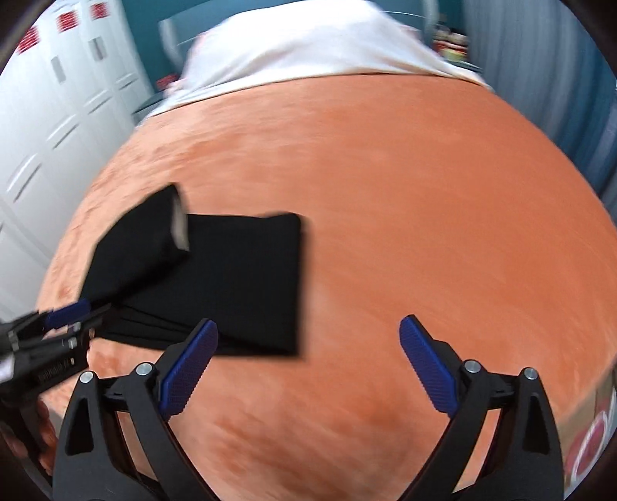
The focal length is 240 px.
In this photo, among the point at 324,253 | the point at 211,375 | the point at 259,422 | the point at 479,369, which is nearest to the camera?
the point at 479,369

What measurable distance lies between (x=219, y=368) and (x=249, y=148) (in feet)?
1.42

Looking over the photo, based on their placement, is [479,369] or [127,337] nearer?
[479,369]

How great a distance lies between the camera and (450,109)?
0.52 metres

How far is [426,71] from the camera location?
0.74 metres

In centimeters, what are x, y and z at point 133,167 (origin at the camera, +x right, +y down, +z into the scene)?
(-53.8, -25.6, 55.4)

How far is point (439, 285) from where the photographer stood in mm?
249

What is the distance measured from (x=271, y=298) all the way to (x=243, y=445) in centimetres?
16.8

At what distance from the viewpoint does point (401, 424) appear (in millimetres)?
170

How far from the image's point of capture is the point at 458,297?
0.777ft

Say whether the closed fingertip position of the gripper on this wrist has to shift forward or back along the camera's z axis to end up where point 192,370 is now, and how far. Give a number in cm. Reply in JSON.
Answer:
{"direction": "back", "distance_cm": 5.1}

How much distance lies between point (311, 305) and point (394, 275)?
103mm

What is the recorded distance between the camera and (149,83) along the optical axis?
1.37 metres

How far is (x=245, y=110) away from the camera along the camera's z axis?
62.8cm

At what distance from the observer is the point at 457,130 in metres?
0.45

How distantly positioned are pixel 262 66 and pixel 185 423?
1128mm

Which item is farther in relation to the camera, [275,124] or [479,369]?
[275,124]

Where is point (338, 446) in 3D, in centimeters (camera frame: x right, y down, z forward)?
(2.9, 18.5, 16.7)

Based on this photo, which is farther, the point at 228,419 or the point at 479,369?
the point at 228,419

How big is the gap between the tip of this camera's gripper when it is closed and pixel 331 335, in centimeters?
12.0

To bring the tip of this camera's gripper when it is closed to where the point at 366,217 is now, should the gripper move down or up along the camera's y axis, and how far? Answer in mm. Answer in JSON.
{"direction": "up", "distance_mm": 82}

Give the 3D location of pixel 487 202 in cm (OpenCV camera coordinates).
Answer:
(30.1, -8.2, 31.0)

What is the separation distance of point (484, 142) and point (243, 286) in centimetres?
60.5

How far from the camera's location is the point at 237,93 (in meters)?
0.77

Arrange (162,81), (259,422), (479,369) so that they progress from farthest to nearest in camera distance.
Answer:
(162,81) > (259,422) > (479,369)

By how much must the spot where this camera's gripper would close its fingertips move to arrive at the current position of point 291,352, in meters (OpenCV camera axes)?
(-0.018, 0.068, 0.098)

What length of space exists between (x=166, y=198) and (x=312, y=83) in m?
0.67
